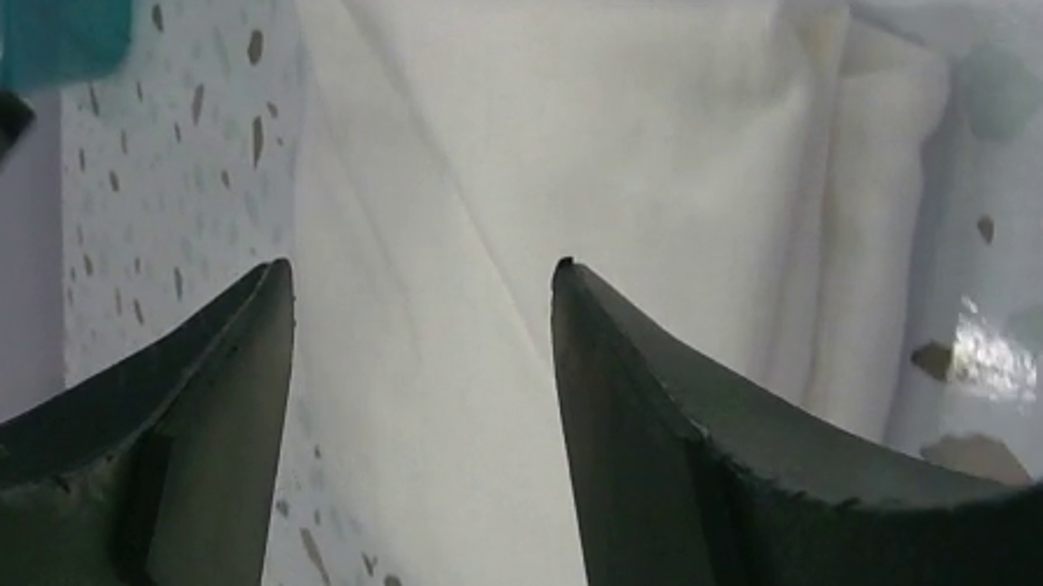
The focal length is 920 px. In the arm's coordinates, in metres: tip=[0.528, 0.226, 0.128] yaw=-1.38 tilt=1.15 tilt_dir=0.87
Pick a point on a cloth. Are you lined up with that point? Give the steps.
Cloth: pixel (668, 120)
Spot straight below the gripper: (713, 236)
Error right in the image ≈ -0.011 m
Error up in the image ≈ 0.024 m
Image right, in the arm's axes = (cos(yaw), sin(yaw)) = (cos(-1.38), sin(-1.38)) = (0.190, -0.982)
Image up, in the arm's axes = (-sin(yaw), cos(yaw)) = (0.982, 0.190)
Move = error right · image right + error up · image up = -0.011 · (0.190, -0.982) + 0.024 · (0.982, 0.190) = (0.021, 0.015) m
New position = tip + move = (0.528, 0.226) + (0.021, 0.015) = (0.549, 0.241) m
Length of the move = √(0.021² + 0.015²) = 0.026 m
Lined up (within 0.02 m)? 0.026 ≥ 0.02, so no
